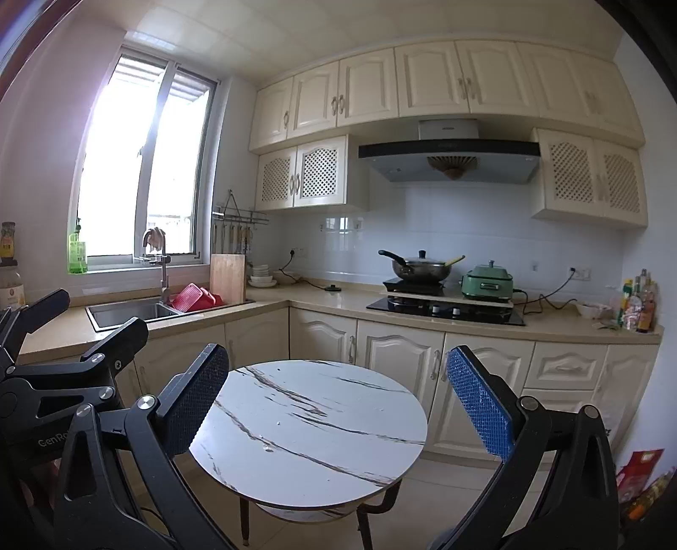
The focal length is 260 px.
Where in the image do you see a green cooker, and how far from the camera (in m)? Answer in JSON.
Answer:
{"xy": [487, 286], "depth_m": 0.970}

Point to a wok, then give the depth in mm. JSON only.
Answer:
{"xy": [419, 269], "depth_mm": 1182}

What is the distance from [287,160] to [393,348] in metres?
1.362

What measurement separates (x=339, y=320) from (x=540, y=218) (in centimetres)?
128.7

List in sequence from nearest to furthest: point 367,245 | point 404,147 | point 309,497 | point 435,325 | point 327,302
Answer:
point 309,497 < point 435,325 < point 404,147 < point 327,302 < point 367,245

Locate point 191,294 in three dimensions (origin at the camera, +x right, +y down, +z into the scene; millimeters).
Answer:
(-705, 99, 1129)

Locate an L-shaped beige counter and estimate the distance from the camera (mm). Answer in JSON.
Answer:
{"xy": [330, 303], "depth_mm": 1337}

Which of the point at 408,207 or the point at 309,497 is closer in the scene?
the point at 309,497

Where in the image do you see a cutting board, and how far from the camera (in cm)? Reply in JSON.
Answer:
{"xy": [227, 277], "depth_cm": 129.4}

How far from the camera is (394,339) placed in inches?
43.42

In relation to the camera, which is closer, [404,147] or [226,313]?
[226,313]

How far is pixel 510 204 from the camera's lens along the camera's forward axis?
1272 mm

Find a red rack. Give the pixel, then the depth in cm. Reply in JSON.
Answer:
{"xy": [197, 298], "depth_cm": 109.0}

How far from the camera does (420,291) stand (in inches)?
45.73

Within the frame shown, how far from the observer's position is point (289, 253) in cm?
206.7

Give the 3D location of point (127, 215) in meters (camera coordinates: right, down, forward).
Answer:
(-1.206, -0.338, 1.125)

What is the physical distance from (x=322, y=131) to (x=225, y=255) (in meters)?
0.901

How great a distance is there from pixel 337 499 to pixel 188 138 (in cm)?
194.2

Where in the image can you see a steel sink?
[127, 313]

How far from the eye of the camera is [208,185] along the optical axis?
1.487m

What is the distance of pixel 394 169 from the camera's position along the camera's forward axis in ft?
4.441

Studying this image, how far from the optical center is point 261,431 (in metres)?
0.449

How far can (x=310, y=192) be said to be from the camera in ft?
5.186
